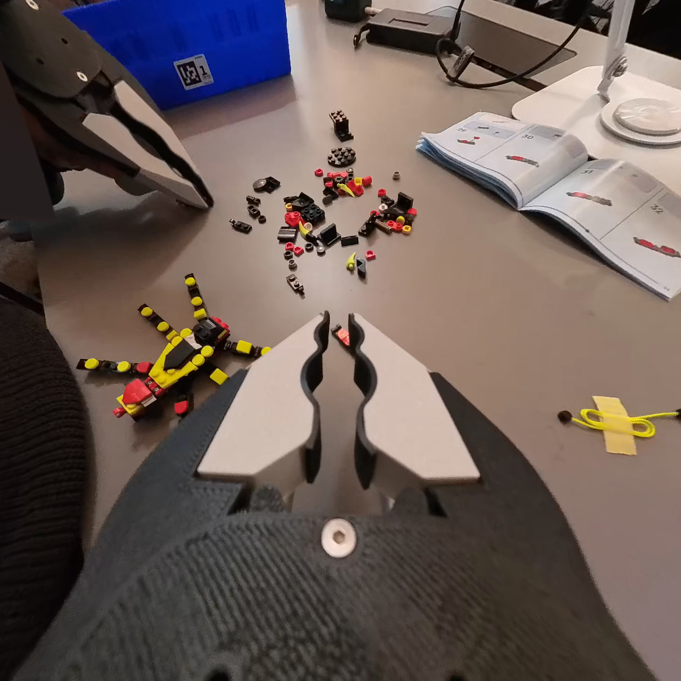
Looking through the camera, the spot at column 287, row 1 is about 0.553 meters away.
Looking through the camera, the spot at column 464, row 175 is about 0.288 meters away.
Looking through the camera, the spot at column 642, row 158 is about 0.276 meters away.
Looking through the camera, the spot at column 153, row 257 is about 0.273 meters away.
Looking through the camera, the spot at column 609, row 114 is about 0.305 meters away.
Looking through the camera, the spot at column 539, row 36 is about 0.413 meters away.
